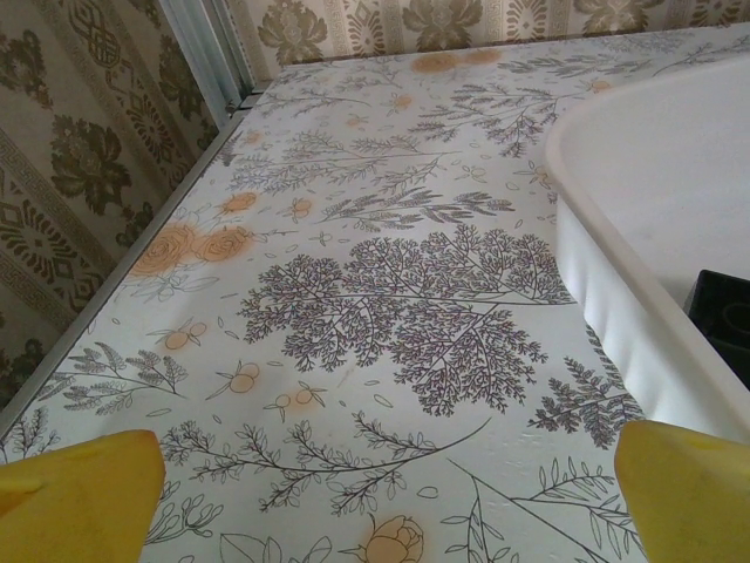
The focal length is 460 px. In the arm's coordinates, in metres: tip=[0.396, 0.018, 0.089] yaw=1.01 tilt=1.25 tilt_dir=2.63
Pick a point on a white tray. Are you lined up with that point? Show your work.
White tray: pixel (633, 293)
Where the gripper would land if it went straight down: (422, 550)
Error right in the image ≈ 0.062 m
Error up in the image ≈ 0.037 m
Image right, in the arm's axes = (cos(yaw), sin(yaw)) = (cos(1.01), sin(1.01)) = (0.532, 0.847)
Image up, in the arm's axes = (-sin(yaw), cos(yaw)) = (-0.847, 0.532)
Move = error right × image right + error up × image up = 0.062 × (0.532, 0.847) + 0.037 × (-0.847, 0.532) = (0.002, 0.072) m
Goal = tip + move = (0.396, 0.018) + (0.002, 0.072) = (0.398, 0.090) m
Length of the move = √(0.002² + 0.072²) = 0.072 m
Lined up (within 0.02 m)? 0.072 ≥ 0.02, so no
